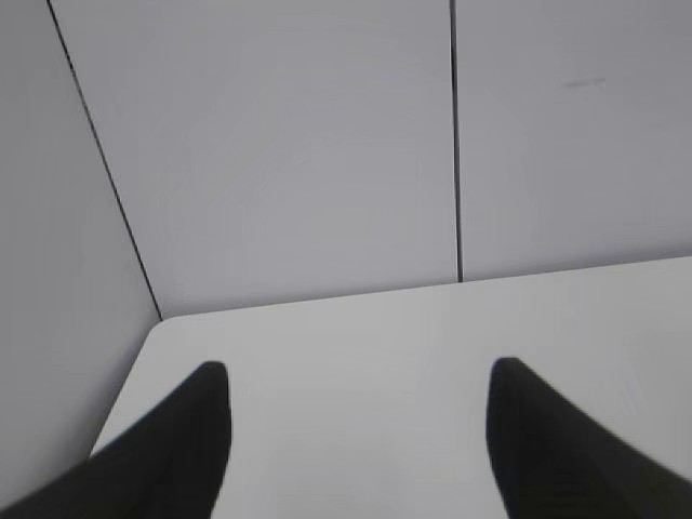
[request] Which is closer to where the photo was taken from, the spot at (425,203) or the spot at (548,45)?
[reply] the spot at (548,45)
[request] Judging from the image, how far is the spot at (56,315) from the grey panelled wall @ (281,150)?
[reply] approx. 26.9 cm
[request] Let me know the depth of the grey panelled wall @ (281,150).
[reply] approx. 57.0 cm
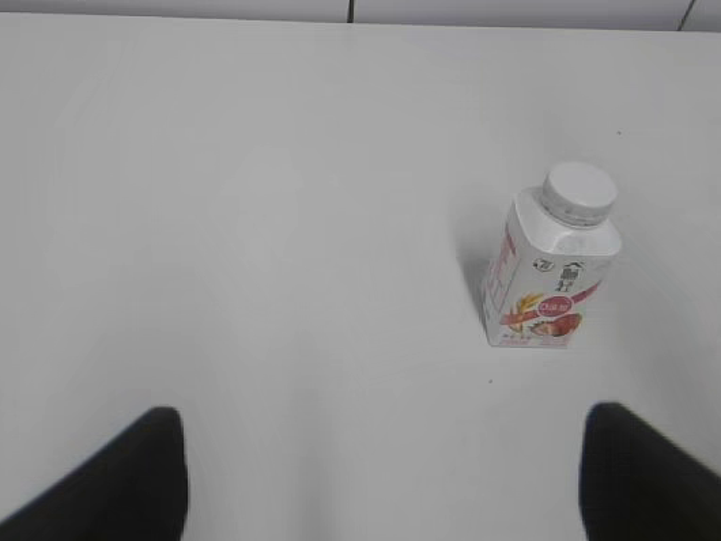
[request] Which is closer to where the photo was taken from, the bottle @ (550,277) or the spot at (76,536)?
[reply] the spot at (76,536)
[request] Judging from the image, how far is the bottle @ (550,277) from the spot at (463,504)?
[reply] approx. 12.7 cm
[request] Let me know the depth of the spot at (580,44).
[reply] approx. 67.8 cm
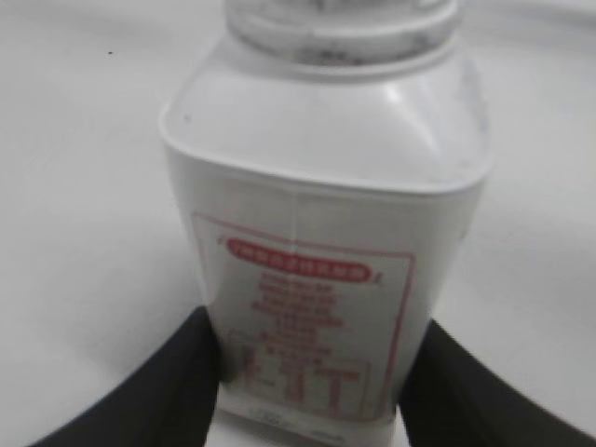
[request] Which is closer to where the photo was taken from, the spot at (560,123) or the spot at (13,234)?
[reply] the spot at (13,234)
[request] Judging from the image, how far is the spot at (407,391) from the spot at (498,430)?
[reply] approx. 4.0 cm
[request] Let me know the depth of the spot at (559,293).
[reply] approx. 16.6 cm
